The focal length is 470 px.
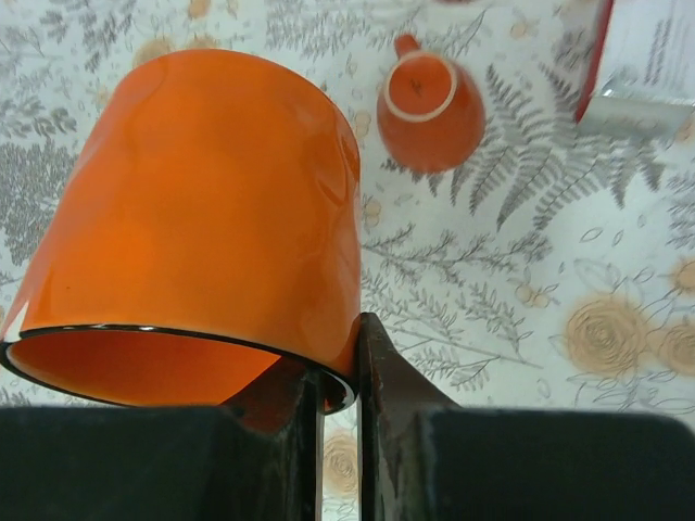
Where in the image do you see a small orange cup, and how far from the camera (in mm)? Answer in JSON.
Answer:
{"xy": [428, 109], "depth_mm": 244}

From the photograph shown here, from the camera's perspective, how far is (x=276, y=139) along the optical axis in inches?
4.52

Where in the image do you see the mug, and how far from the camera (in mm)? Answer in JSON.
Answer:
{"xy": [205, 207], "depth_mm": 99}

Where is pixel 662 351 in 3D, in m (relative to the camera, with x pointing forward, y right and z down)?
(0.250, 0.169, 0.049)

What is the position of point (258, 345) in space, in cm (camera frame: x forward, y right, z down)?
(9.1, -1.7, 1.7)

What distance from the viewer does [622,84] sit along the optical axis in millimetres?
228

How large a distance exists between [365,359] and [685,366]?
23.0cm

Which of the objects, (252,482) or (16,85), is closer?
(252,482)

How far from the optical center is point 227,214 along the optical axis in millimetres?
99

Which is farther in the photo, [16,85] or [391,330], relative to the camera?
[16,85]

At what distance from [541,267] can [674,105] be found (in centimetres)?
10.2

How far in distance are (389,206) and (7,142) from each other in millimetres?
343

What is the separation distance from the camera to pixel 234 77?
0.119 meters

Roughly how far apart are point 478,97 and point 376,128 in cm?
6.9

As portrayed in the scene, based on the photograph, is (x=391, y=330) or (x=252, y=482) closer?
(x=252, y=482)

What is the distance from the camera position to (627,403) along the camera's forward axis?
0.253 m

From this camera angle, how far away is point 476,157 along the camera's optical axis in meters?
0.287

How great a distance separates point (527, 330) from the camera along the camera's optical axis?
0.271m

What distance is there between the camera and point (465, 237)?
0.285 meters
